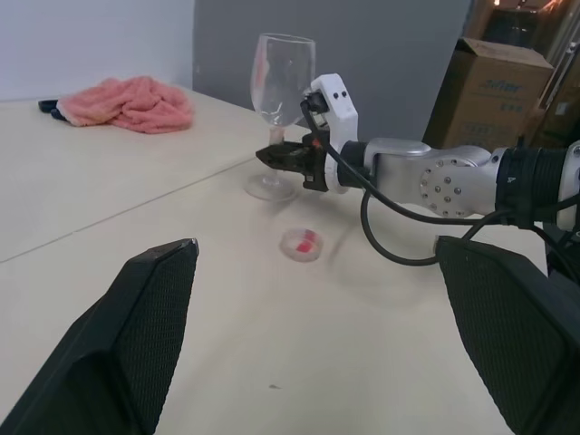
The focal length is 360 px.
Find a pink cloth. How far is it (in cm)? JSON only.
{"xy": [141, 104], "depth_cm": 55.5}
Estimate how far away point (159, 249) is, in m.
0.089
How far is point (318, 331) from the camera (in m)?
0.265
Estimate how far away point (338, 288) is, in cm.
30.9
